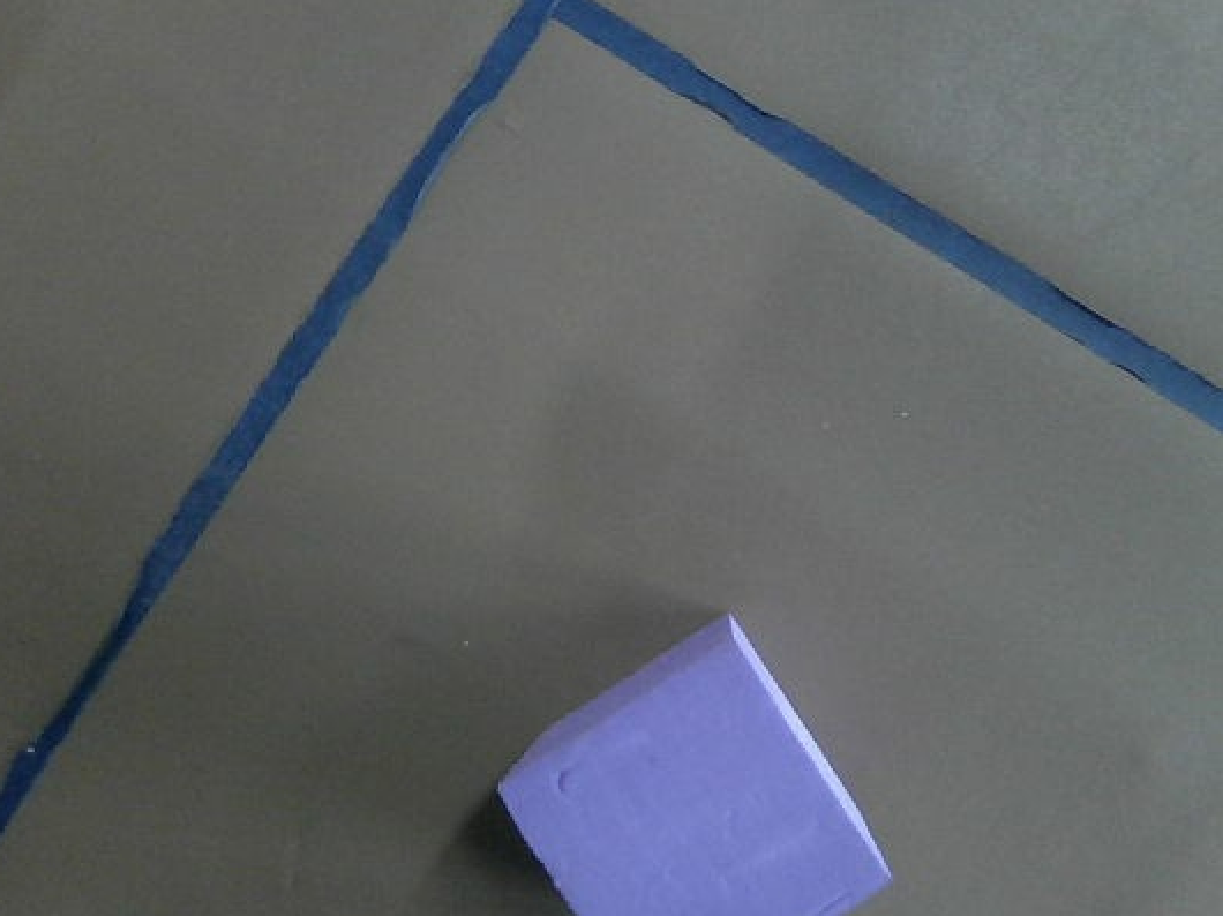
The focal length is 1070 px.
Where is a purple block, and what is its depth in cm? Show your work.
Pixel: (684, 808)
Endpoints: (570, 902), (814, 744)
Apparent size = sqrt((814 - 570)^2 + (902 - 744)^2) = 291 px
Physical size: about 6.0 cm
Depth = focal length * physical size / apparent size = 1070 * 6.0 / 291 = 22.1 cm
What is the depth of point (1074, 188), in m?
0.287
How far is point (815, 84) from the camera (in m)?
0.292
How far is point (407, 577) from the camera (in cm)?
29.0
